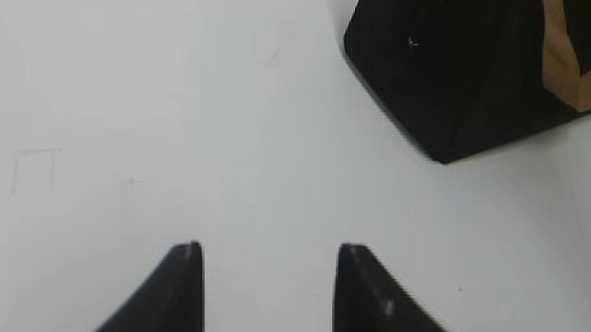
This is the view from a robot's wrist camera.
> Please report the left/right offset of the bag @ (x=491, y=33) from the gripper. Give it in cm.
11.6 centimetres right
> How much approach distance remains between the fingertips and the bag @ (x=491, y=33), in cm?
around 20.4 centimetres
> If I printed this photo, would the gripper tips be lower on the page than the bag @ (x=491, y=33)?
yes
